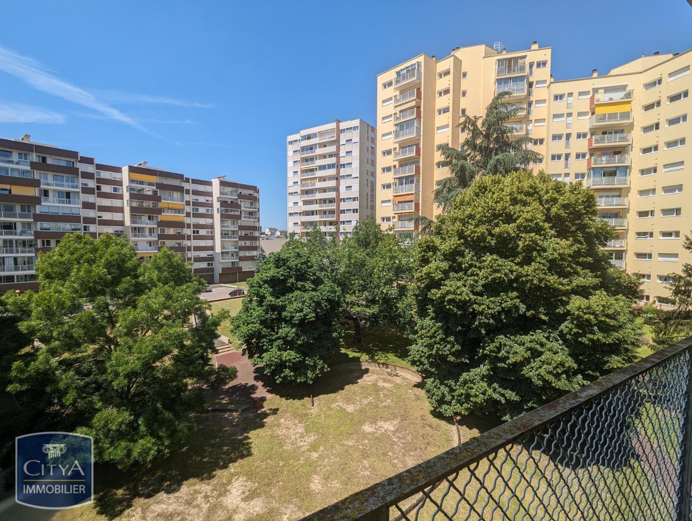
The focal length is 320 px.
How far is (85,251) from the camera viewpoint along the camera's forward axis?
43.4 feet

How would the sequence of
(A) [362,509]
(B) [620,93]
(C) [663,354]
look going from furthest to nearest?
(B) [620,93] > (C) [663,354] > (A) [362,509]

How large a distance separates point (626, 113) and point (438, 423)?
35.9 meters

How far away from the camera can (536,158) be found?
2491 cm

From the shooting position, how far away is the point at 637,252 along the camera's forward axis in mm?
31766

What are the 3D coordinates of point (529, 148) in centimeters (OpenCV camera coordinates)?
(1966, -1202, 3431)

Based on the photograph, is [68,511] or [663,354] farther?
[68,511]

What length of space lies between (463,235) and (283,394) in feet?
43.5

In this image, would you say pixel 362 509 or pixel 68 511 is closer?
pixel 362 509

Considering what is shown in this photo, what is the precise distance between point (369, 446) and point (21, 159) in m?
45.9

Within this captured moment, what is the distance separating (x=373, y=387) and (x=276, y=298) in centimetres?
772

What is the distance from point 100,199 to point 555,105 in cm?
5613

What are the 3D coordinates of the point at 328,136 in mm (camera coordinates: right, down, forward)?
(-3099, -21652, 55781)

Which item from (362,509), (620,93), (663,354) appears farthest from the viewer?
(620,93)

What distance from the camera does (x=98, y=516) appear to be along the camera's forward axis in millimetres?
10648

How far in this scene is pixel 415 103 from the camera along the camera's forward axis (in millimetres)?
37438

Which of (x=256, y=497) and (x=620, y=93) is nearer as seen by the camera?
(x=256, y=497)

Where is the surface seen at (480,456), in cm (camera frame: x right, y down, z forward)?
(64, 93, 152)

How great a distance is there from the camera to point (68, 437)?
10516mm

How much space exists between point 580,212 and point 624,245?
78.5ft

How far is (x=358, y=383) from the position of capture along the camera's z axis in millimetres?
19547

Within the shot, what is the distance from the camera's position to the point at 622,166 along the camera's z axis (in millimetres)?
32094

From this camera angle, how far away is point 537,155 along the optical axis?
82.0 feet
